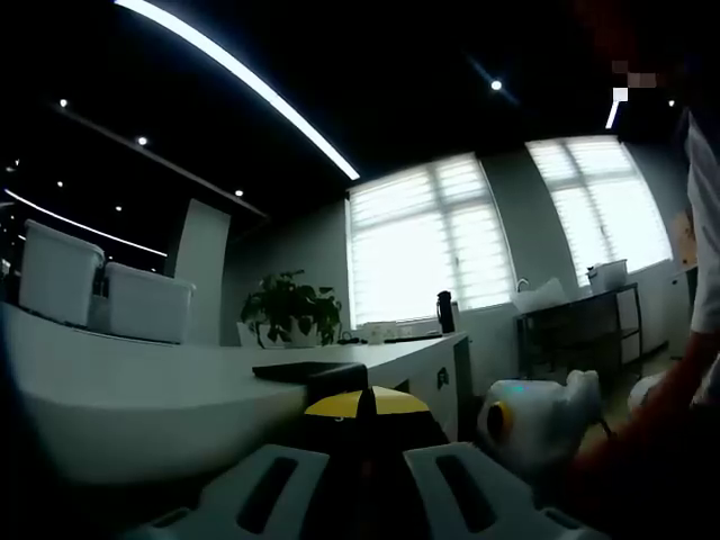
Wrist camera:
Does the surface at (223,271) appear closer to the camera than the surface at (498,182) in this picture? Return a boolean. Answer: false
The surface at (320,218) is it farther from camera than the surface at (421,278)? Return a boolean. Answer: true
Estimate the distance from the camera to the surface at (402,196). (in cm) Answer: 268 cm
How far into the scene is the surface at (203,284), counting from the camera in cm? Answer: 253 cm
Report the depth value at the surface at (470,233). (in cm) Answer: 222 cm
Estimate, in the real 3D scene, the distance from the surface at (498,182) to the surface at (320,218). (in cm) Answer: 228 cm
